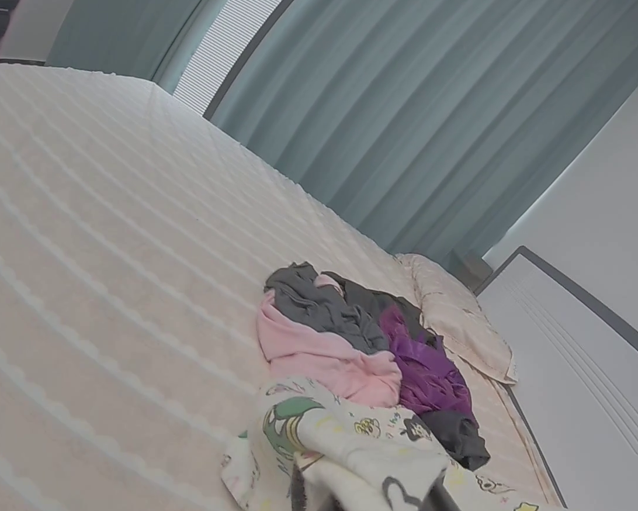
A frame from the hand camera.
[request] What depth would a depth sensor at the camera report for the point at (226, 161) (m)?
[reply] The camera is 1.065 m from the point at (226, 161).
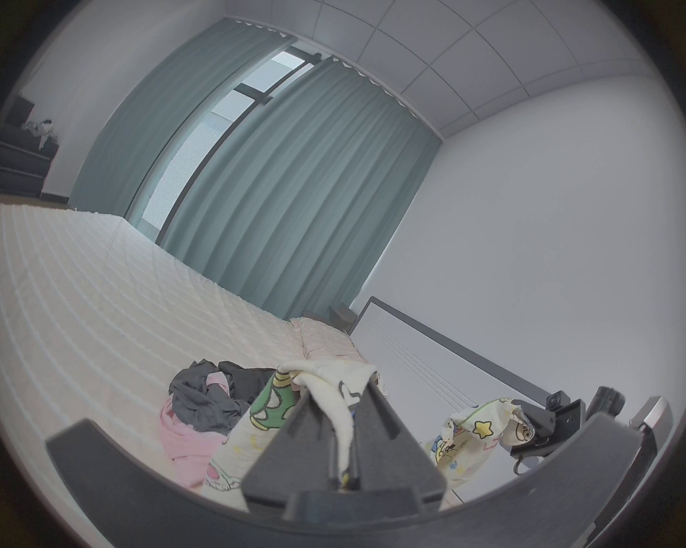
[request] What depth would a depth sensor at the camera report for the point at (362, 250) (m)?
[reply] The camera is 1.699 m from the point at (362, 250).
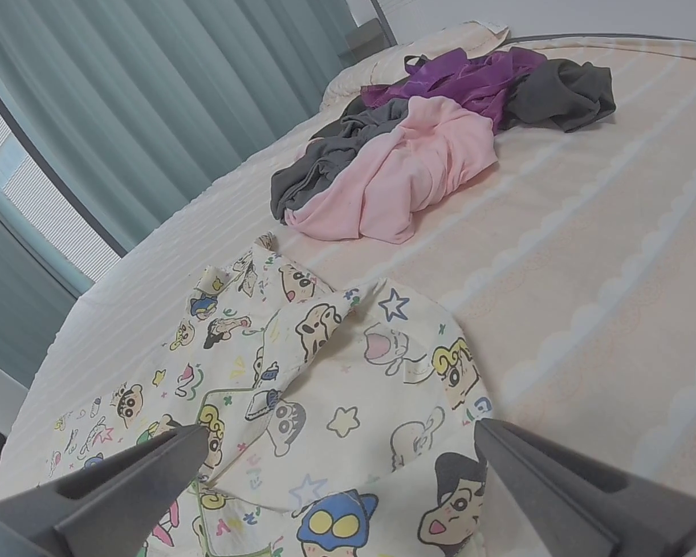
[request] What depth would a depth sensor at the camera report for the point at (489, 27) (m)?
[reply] The camera is 0.652 m from the point at (489, 27).
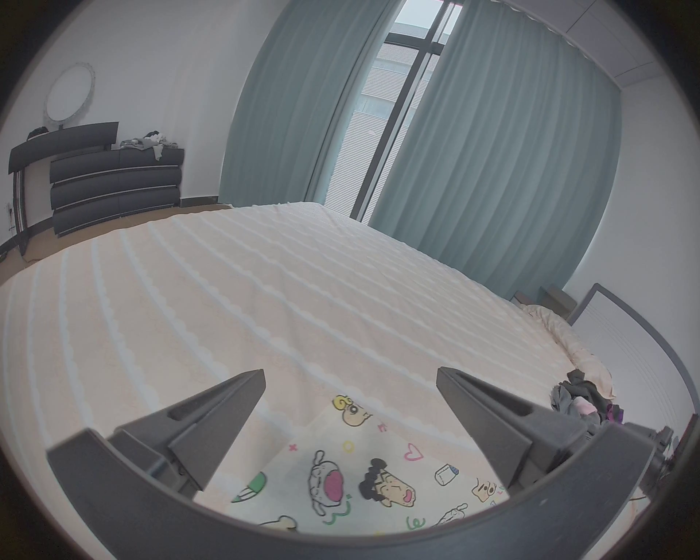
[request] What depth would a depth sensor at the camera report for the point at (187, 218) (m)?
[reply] The camera is 0.423 m from the point at (187, 218).
